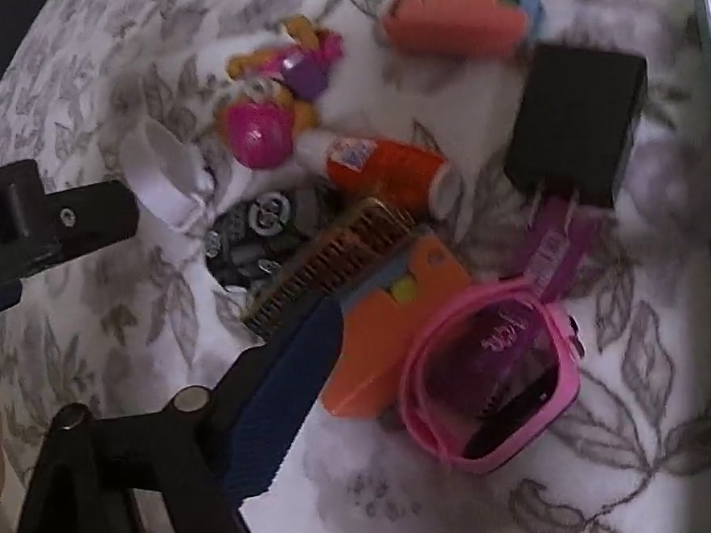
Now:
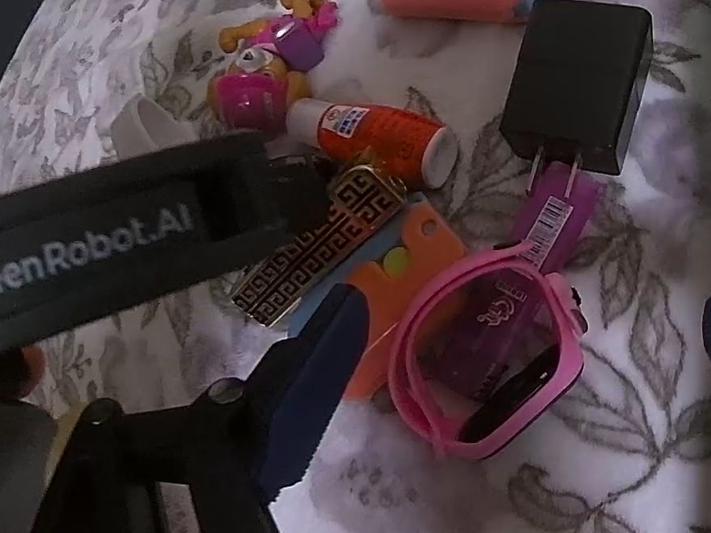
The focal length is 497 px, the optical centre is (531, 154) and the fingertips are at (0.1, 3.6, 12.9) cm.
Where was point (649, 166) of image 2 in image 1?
[641, 201]
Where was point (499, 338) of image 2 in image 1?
[501, 362]
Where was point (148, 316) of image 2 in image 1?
[153, 333]
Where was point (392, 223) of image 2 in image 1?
[400, 253]
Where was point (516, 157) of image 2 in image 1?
[517, 192]
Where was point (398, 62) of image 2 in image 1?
[403, 96]
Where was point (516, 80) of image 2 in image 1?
[519, 121]
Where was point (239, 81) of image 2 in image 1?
[248, 110]
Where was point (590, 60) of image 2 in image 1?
[589, 104]
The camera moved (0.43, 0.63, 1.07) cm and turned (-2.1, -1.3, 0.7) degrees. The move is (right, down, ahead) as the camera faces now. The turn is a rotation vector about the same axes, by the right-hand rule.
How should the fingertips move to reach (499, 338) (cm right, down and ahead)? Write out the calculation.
Same point in image 1: (501, 362)
Lens distortion: small
Corrected for the turn = (501, 362) rotated by (2.1, 1.3, -0.7) degrees = (515, 341)
Shift in x = 515 − 499 = 16 px
Pixels from centre = 515 − 531 = -16 px
Depth = (focal length × move right − pixels from centre × move ahead) / shift = (497 × 0.43 − (-16) × 1.07) / 16 = (213.71 − (-17.12)) / 16 = 230.83 / 16 = 14.4 cm
Right of the camera ≈ -1.0 cm
Down from the camera ≈ 5.6 cm
From the fingertips = (right, down, depth) − fingertips = (-1.0, 5.6, 14.4) − (0.1, 3.6, 12.9) = (-1.1, 2.0, 1.5) cm
Between the fingers? no
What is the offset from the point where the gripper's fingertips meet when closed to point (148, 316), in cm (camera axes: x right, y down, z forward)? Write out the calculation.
Same point in image 1: (153, 333)
Lens distortion: too large to triangulate
Depth by eye ≈ 18.0 cm
Right of the camera ≈ -18.9 cm
Down from the camera ≈ 8.0 cm
From the fingertips = (right, down, depth) − fingertips = (-18.9, 8.0, 18.0) − (0.1, 3.6, 12.9) = (-19.0, 4.4, 5.1) cm
Between the fingers? no
